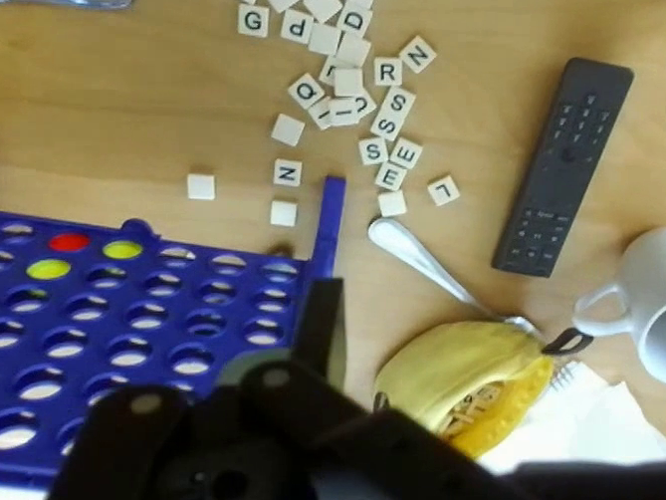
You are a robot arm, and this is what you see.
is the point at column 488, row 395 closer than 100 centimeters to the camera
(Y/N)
Y.
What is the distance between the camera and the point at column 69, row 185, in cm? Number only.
57.3
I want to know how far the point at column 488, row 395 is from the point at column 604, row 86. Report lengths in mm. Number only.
270
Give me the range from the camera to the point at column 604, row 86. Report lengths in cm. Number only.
45.5
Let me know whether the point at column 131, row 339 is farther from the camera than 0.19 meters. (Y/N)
Y.
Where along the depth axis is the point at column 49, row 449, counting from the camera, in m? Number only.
0.372
